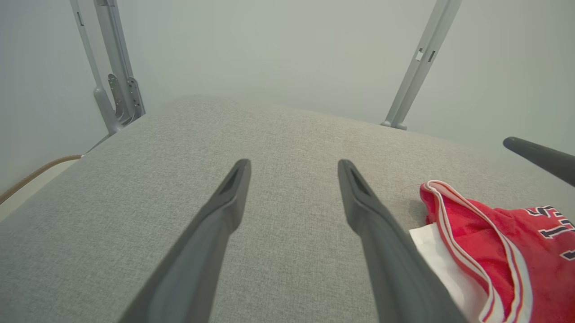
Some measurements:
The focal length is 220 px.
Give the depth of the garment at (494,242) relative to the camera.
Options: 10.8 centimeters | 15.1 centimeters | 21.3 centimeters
21.3 centimeters
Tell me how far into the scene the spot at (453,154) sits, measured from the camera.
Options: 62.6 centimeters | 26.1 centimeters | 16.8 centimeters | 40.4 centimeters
40.4 centimeters
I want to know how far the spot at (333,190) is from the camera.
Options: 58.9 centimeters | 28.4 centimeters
28.4 centimeters
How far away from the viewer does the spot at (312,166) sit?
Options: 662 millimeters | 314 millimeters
314 millimeters
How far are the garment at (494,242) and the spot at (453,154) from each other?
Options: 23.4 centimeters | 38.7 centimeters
23.4 centimeters
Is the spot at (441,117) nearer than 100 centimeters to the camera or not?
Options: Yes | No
Yes
